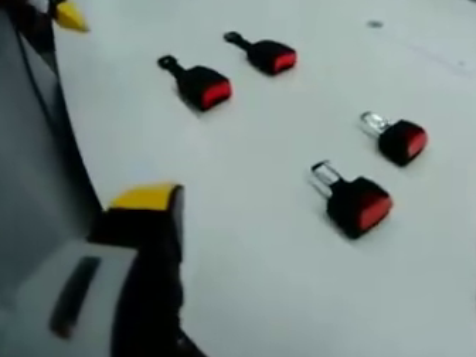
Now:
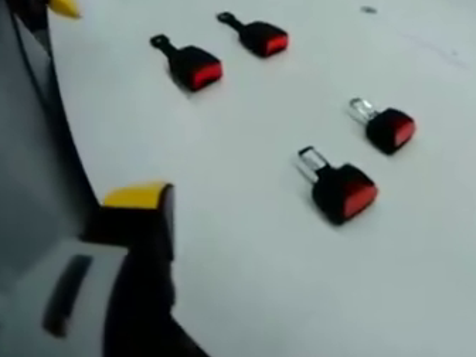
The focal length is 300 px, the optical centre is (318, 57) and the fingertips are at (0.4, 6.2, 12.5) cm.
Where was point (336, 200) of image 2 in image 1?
[352, 214]
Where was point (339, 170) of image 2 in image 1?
[353, 184]
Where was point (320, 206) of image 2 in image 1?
[336, 220]
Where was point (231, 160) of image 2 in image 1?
[243, 178]
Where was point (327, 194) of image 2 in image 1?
[342, 208]
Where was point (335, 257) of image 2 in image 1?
[350, 271]
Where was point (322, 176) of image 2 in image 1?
[336, 190]
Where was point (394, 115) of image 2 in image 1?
[406, 127]
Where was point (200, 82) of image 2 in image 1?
[209, 102]
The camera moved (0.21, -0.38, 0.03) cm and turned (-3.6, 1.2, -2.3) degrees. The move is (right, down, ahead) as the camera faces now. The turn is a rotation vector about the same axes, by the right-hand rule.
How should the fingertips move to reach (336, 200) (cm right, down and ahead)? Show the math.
Same point in image 1: (352, 214)
Lens distortion: too large to triangulate
Depth ≈ 23.9 cm
Right of the camera ≈ 1.6 cm
Down from the camera ≈ 12.4 cm
From the fingertips = (right, down, depth) - fingertips = (1.6, 12.4, 23.9) - (0.4, 6.2, 12.5) = (1.2, 6.2, 11.4) cm
Would the fingertips close on that exact spot? no
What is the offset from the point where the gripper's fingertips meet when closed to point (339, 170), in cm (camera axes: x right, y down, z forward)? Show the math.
Same point in image 1: (353, 184)
Lens distortion: small
With the camera's turn undone = (353, 184) rotated by (3.6, -1.2, 2.3) degrees = (341, 163)
Shift in y = 163 - 170 = -7 px, too small to triangulate
Depth ≈ 26.6 cm
Right of the camera ≈ 1.9 cm
Down from the camera ≈ 10.6 cm
From the fingertips = (right, down, depth) - fingertips = (1.9, 10.6, 26.6) - (0.4, 6.2, 12.5) = (1.5, 4.4, 14.1) cm
Would the fingertips close on that exact spot? no
